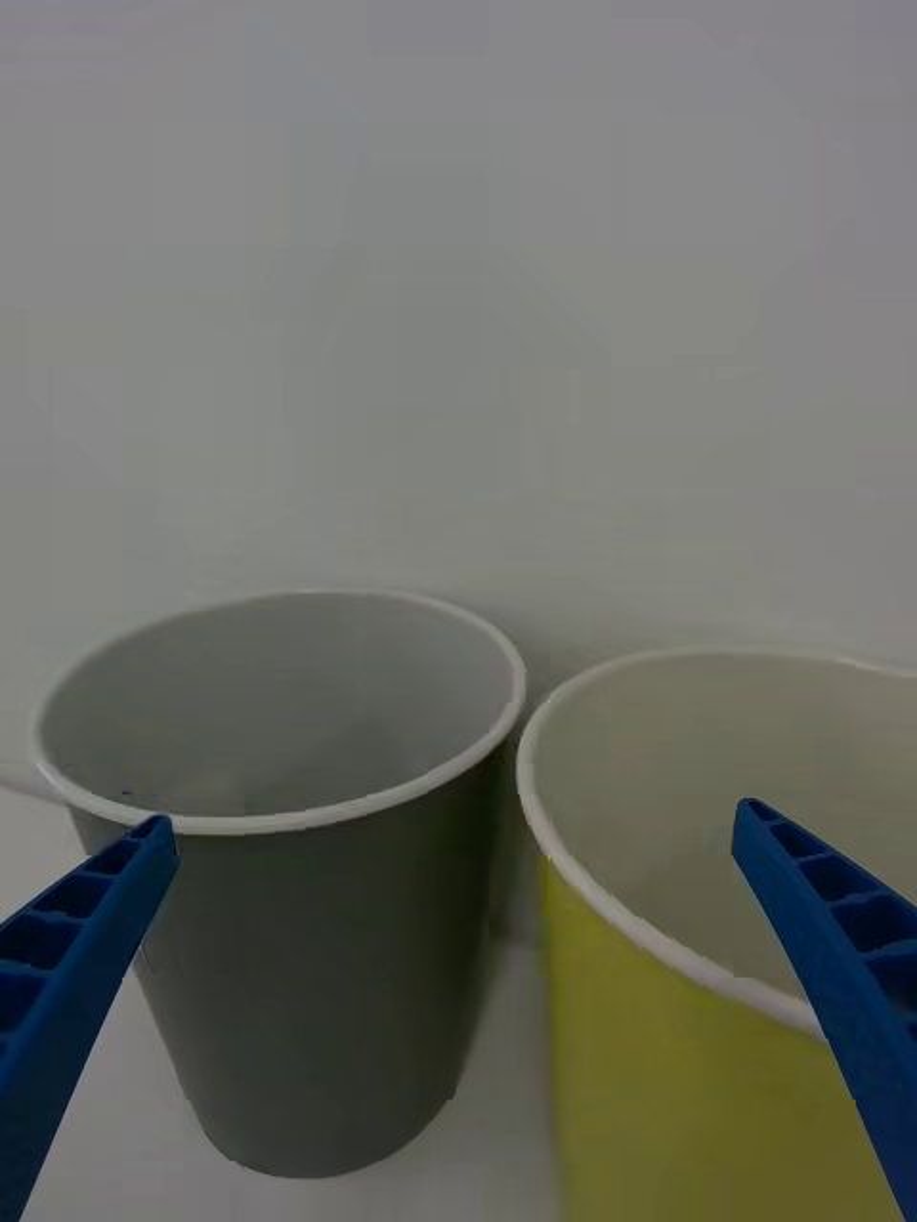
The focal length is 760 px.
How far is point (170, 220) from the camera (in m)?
0.386
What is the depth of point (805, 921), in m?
0.109
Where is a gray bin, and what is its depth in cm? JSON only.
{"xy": [316, 957], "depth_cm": 28.2}
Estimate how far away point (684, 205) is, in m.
0.301
